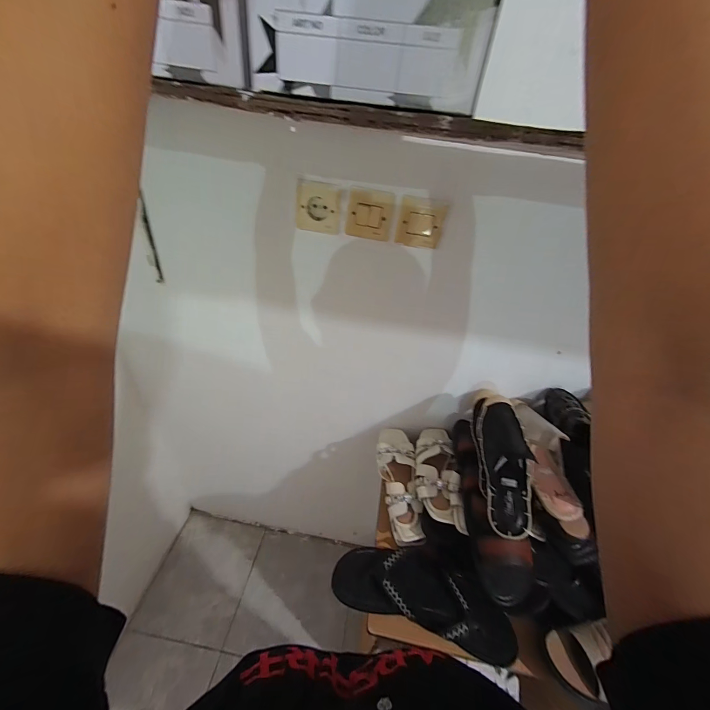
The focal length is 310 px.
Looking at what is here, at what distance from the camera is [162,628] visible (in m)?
1.026

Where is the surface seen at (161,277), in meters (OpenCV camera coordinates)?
(-0.427, -0.170, 0.685)

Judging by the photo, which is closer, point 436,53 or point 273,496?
point 436,53

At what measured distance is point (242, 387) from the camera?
93.2cm

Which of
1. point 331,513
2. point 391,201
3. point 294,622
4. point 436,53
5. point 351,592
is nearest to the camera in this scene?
point 436,53

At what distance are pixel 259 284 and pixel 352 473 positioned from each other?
98.6 cm

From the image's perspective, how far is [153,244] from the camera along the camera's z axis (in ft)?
2.075

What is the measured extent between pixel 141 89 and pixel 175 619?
1465 mm

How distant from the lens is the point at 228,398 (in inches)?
37.26

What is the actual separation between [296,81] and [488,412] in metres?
0.598

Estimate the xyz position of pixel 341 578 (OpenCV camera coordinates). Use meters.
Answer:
(-0.026, 0.417, 0.578)

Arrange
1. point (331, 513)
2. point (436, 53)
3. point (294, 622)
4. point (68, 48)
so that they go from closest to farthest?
1. point (68, 48)
2. point (436, 53)
3. point (294, 622)
4. point (331, 513)

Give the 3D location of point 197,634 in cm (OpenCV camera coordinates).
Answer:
(-52.2, 92.9, 102.9)

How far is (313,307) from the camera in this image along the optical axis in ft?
2.216

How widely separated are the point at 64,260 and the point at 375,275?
1.803 ft

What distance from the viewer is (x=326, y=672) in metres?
0.220

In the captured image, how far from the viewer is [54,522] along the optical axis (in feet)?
0.386

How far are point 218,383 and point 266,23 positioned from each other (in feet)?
2.817

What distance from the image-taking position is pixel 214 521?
136.2 cm

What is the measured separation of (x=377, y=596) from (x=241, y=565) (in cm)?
89.3

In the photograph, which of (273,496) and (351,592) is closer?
(351,592)

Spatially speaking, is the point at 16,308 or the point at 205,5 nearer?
the point at 16,308

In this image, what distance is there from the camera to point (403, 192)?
0.505m
